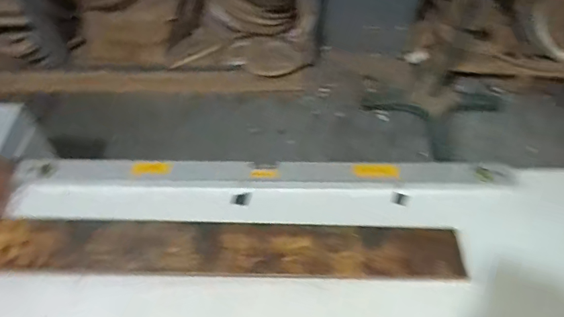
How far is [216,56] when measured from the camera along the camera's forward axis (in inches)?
90.43

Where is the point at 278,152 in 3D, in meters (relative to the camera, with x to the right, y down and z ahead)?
(-0.014, -0.026, 2.018)

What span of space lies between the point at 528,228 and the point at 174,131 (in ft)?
5.36

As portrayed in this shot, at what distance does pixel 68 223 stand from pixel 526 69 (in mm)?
2053

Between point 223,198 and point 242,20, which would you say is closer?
point 223,198

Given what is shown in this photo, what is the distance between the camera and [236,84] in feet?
7.50

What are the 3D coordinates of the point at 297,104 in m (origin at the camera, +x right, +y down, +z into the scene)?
(0.071, -0.243, 1.991)

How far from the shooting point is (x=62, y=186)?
87.1cm

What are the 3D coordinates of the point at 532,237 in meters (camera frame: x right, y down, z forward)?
(0.455, 0.144, 0.807)

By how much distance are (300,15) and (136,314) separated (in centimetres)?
158.0

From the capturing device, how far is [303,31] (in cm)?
206.5

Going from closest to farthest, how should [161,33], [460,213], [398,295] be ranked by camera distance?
[398,295]
[460,213]
[161,33]

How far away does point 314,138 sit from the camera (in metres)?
2.02

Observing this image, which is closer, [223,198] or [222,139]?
[223,198]

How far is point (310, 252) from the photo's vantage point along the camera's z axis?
77.3 centimetres

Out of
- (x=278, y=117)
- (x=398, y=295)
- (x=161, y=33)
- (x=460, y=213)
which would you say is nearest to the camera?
(x=398, y=295)

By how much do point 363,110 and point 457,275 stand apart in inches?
51.94

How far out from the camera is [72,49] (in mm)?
2300

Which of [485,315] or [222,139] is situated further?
[222,139]

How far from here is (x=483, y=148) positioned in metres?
2.15

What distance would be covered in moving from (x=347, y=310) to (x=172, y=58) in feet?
6.23

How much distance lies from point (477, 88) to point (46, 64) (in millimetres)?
2168

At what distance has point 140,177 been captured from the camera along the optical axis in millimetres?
871
